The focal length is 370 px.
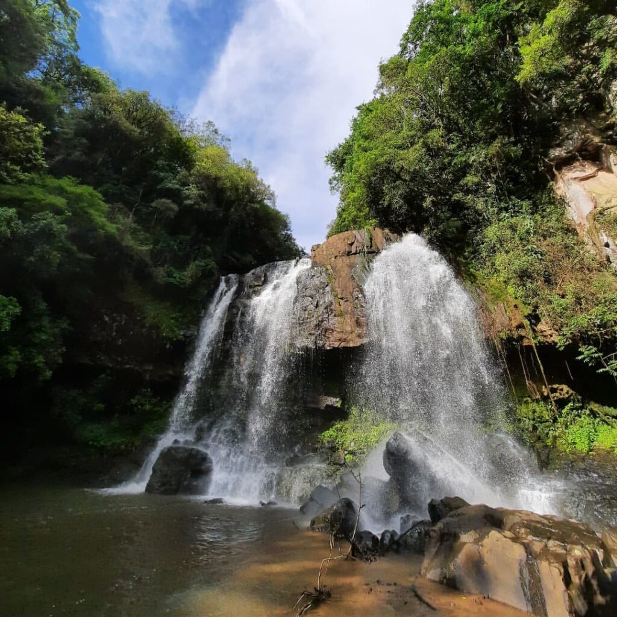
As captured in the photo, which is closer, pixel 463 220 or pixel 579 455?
pixel 579 455

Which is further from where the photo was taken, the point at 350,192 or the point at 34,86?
the point at 350,192

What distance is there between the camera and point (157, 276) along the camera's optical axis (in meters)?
14.3

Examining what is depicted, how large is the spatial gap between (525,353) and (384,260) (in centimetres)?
505

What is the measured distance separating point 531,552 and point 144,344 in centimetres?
1257

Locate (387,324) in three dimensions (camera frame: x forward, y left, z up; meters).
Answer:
(11.40, -2.42, -0.49)

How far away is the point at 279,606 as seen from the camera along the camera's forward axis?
144 inches

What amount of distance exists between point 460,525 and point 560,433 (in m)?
6.65

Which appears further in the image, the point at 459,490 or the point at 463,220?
the point at 463,220

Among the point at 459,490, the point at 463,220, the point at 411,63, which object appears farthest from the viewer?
the point at 411,63

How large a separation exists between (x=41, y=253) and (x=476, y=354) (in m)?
12.4

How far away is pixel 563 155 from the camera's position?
12781 millimetres

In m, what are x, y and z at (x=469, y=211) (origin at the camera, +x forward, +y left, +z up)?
(13.20, -5.70, 3.44)

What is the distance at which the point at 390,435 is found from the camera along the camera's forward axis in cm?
1036

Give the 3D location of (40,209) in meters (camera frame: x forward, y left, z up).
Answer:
(10.81, 7.79, 2.87)

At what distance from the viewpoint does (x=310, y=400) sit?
11578mm

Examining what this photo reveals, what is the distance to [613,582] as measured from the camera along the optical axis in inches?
157

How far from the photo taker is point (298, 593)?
393 centimetres

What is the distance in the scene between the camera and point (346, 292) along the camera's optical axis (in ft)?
39.0

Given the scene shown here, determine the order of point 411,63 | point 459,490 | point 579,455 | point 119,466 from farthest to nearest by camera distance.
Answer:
point 411,63 > point 119,466 > point 579,455 > point 459,490

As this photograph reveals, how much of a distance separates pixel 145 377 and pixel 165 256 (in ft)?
16.9

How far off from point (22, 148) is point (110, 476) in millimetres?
9502

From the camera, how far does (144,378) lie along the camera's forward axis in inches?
524
